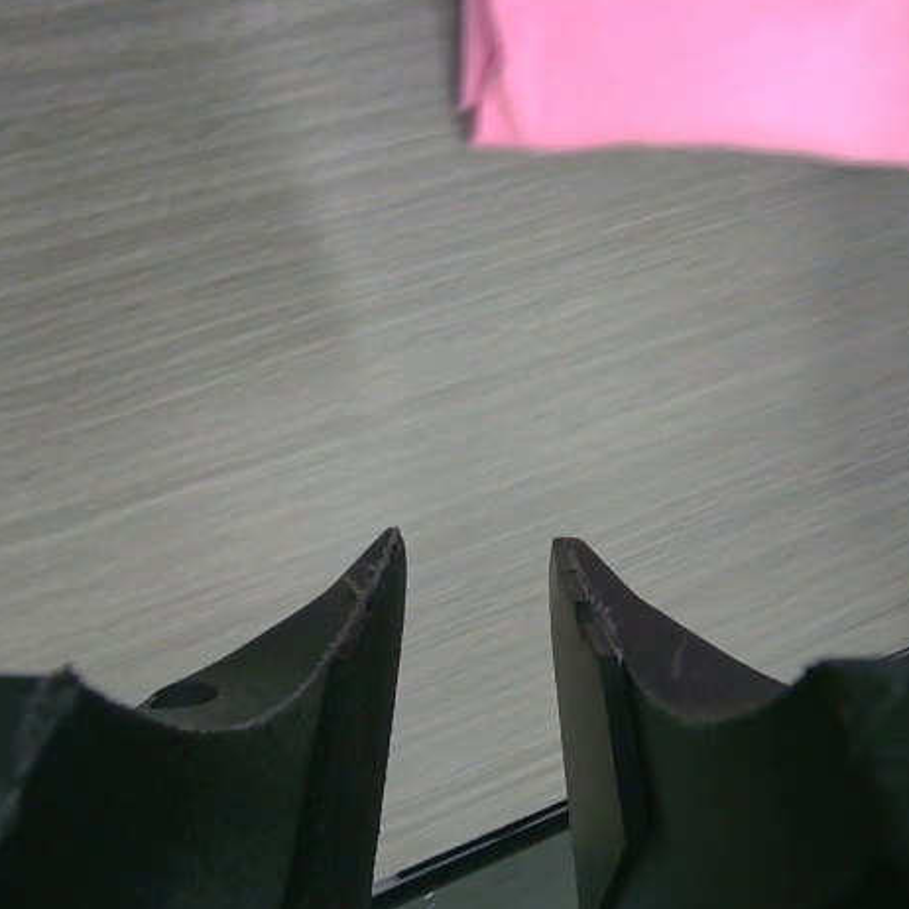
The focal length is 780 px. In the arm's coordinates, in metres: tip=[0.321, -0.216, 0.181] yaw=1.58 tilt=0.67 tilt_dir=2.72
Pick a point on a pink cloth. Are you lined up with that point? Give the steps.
Pink cloth: at (841, 67)
Spot straight below the gripper: (352, 384)
Offset right in the image: about 0.198 m
Offset up in the image: about 0.123 m
Image right, in the arm's axes = (cos(yaw), sin(yaw)) = (cos(1.58), sin(1.58)) = (-0.009, 1.000)
Image up, in the arm's axes = (-sin(yaw), cos(yaw)) = (-1.000, -0.009)
Move = offset right * image right + offset up * image up = 0.198 * (-0.009, 1.000) + 0.123 * (-1.000, -0.009) = (-0.125, 0.197) m
Goal = tip + move = (0.321, -0.216) + (-0.125, 0.197) = (0.196, -0.019) m
Distance to move = sqrt((-0.125)^2 + 0.197^2) = 0.233 m
Lined up (within 0.02 m)? 0.233 >= 0.02, so no
